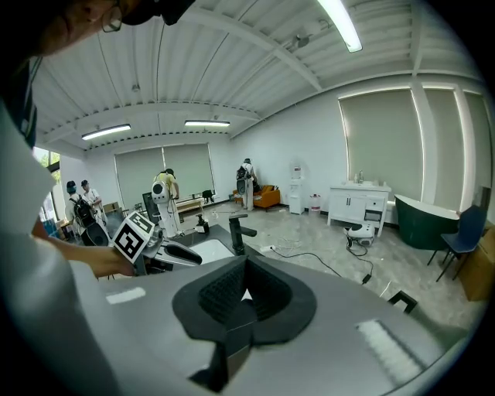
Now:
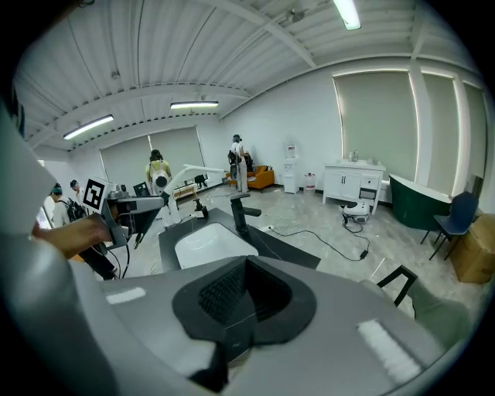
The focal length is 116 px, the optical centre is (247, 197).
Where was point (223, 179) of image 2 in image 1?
[229, 196]
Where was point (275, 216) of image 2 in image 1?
[278, 236]
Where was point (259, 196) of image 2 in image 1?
[263, 216]
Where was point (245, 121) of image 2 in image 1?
[255, 142]
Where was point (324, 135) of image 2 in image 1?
[330, 157]
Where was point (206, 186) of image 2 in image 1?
[212, 201]
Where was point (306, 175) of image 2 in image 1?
[312, 197]
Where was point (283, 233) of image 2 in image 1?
[284, 255]
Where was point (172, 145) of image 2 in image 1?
[184, 158]
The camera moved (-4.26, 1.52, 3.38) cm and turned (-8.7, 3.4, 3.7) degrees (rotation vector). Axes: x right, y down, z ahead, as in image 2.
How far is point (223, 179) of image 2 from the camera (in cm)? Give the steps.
Same point in image 1: (229, 196)
Lens distortion: small
Without the rotation = (229, 196) rotated by (8.7, -3.4, -3.7) degrees = (221, 180)
Disparity in x = 221 - 223 = -2 px, too small to triangulate
Depth ≈ 492.3 cm
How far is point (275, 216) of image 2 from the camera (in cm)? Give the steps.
Same point in image 1: (278, 236)
Lens distortion: small
Without the rotation = (278, 236) rotated by (8.7, -3.4, -3.7) degrees = (272, 215)
Disparity in x = 272 - 275 = -3 px, too small to triangulate
Depth ≈ 208.2 cm
